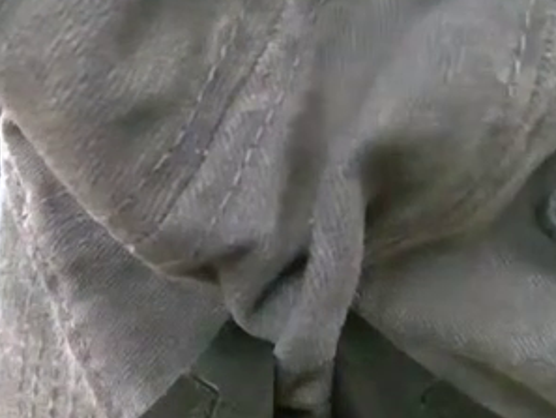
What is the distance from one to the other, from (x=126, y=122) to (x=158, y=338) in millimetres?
37

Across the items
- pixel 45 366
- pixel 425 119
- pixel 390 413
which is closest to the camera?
pixel 390 413

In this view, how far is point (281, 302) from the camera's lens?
0.291 feet

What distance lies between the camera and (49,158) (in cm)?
9.1

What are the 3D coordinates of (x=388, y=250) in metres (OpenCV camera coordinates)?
(0.017, 0.007, 0.097)

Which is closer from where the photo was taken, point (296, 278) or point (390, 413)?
point (390, 413)

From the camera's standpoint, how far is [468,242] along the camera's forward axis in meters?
0.100

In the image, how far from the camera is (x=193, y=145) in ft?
0.294

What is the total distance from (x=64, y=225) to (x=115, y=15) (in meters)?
0.038

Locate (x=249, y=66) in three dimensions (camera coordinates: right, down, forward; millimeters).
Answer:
(-4, -21, 89)

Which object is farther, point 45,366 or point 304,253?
point 45,366

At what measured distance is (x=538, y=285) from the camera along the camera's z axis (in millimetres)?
100

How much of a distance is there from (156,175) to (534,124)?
0.055 m

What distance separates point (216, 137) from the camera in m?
0.089

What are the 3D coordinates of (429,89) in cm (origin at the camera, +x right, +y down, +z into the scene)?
(2.1, -1.7, 8.7)

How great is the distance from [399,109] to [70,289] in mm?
63

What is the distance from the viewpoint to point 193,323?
10.0cm

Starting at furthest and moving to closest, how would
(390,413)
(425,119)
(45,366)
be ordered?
(45,366) > (425,119) > (390,413)

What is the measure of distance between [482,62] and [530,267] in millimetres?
35

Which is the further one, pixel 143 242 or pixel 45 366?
pixel 45 366

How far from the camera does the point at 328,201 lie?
0.285 feet

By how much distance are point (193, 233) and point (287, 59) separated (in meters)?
0.029

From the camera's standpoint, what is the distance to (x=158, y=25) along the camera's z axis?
0.286 feet
